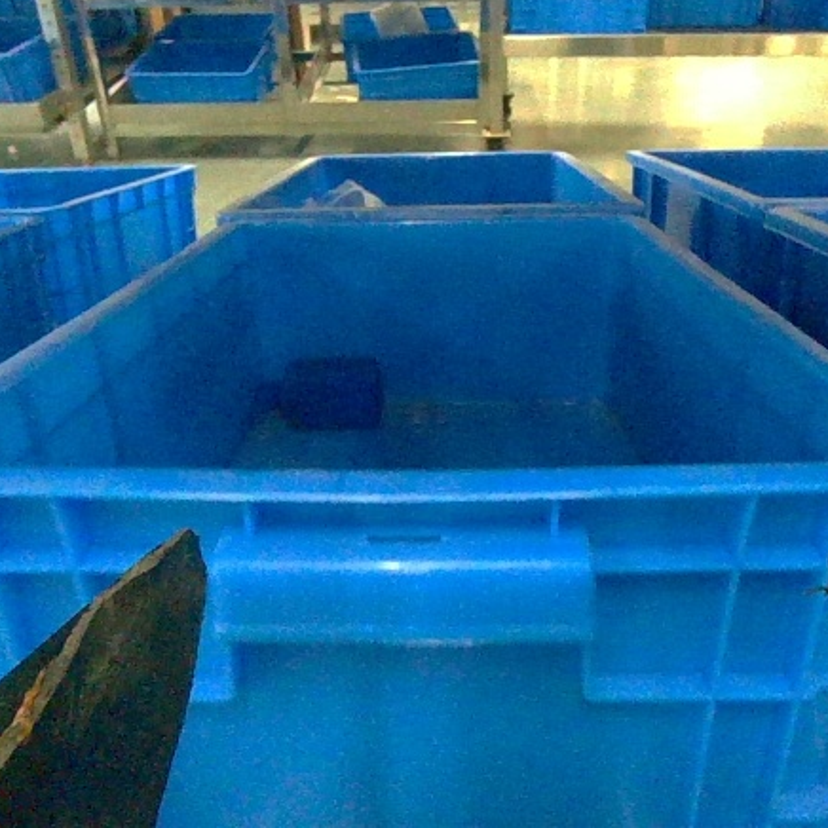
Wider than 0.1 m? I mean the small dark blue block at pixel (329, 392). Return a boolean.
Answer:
False
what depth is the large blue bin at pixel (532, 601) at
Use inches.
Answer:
7.9 in.
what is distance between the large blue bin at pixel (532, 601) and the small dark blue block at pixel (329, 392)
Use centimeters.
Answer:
40.5 cm.
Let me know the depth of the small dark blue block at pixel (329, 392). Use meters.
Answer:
0.587 m.
